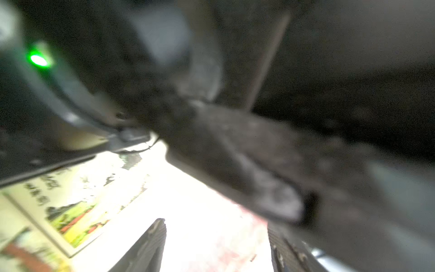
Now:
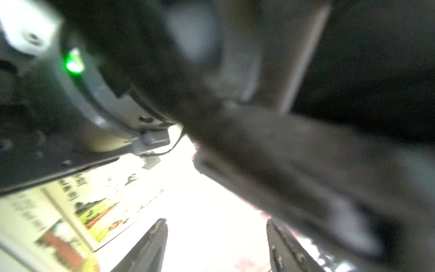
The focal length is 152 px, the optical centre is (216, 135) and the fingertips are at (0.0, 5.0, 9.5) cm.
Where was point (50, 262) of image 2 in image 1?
out of view
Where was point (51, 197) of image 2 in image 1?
[17, 203]
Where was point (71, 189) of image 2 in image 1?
[41, 194]
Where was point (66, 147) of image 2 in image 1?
[34, 146]
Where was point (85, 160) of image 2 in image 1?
[56, 159]
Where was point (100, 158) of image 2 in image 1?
[74, 156]
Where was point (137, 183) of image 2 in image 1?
[117, 183]
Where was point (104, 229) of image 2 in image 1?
[81, 233]
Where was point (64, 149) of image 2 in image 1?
[31, 148]
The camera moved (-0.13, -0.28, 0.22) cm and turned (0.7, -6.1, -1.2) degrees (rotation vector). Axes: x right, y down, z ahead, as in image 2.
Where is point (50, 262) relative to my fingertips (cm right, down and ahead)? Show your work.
In image 1: out of view, so can't triangulate
Depth: about 16.3 cm
Right of the camera: about -17.9 cm
Down from the camera: about 12.8 cm
Offset = (right, down, depth) - fingertips = (-17.9, 12.8, 16.3) - (0.0, 5.0, 9.5) = (-17.9, 7.8, 6.8) cm
Is that point where the fingertips would close? no
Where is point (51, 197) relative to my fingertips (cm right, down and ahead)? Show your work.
In image 1: (17, 203)
Lens distortion: small
Corrected for the turn = (17, 203) rotated by (-0.7, 6.1, 1.2) degrees = (54, 193)
Disparity in y = 193 - 197 = -4 px, too small to triangulate
Depth: about 16.3 cm
Right of the camera: about -17.8 cm
Down from the camera: about 6.2 cm
Offset = (right, down, depth) - fingertips = (-17.8, 6.2, 16.3) - (0.0, 5.0, 9.5) = (-17.8, 1.2, 6.8) cm
Is that point where the fingertips would close? no
